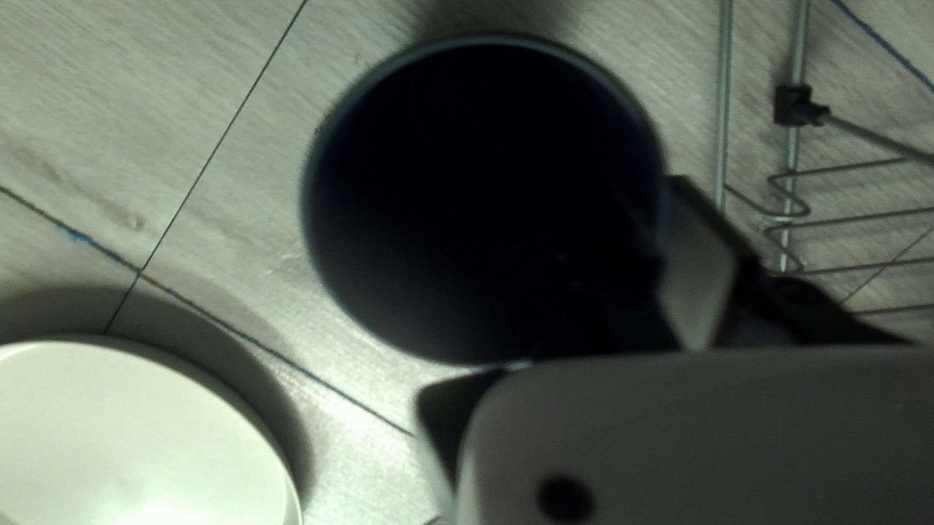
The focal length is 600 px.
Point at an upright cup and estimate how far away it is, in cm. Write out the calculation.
Pixel: (338, 292)
Edges: (301, 208), (665, 190)
Apparent size = √((665 − 301)² + (208 − 190)²) = 364 px
Physical size ≈ 8.3 cm
Distance = focal length × physical size / apparent size = 600 × 8.3 / 364 = 13.7 cm
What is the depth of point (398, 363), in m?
0.337
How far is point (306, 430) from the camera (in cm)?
36.1
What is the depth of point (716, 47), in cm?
26.1
